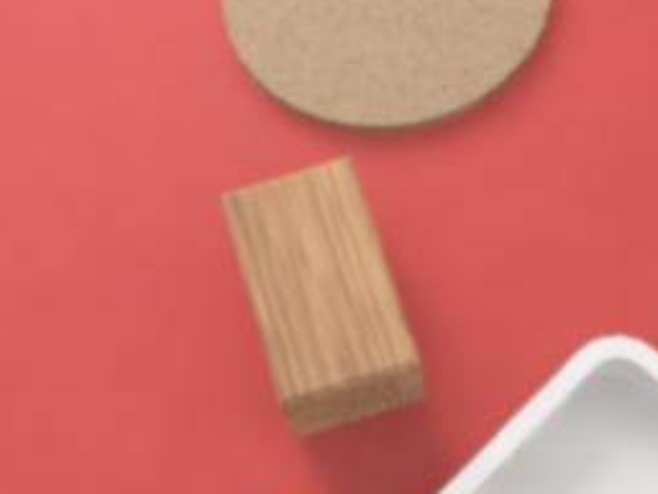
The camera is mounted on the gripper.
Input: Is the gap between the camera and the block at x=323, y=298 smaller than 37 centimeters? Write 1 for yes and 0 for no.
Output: 1
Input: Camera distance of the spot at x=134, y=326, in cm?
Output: 30.9 centimeters
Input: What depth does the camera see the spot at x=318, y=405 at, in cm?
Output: 27.0 centimeters
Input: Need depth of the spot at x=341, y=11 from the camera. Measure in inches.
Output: 13.5 inches
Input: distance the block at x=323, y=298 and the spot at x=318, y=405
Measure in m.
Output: 0.027 meters
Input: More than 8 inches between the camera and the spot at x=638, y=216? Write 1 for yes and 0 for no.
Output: 1
